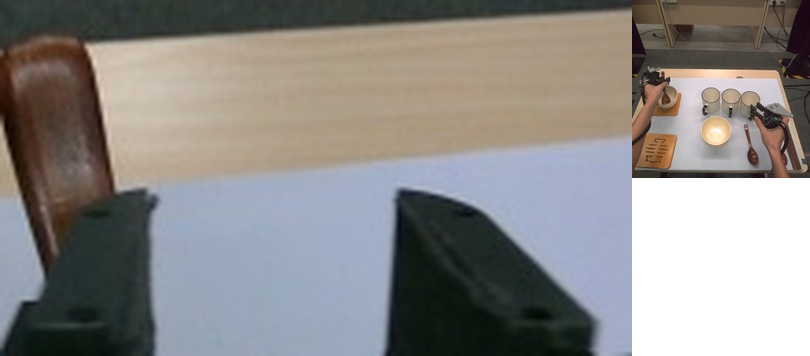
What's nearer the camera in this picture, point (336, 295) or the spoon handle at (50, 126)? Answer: The spoon handle at (50, 126) is the nearer one.
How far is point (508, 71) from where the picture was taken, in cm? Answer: Depth: 35.4 cm.
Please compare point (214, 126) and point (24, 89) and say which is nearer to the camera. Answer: Point (24, 89), I think.
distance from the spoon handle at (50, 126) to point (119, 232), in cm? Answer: 3.7 cm or so.
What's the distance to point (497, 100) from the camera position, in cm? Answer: Depth: 33.9 cm.
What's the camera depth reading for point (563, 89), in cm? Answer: Around 35.0 cm.
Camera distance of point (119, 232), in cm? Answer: I'd say 9.1 cm.
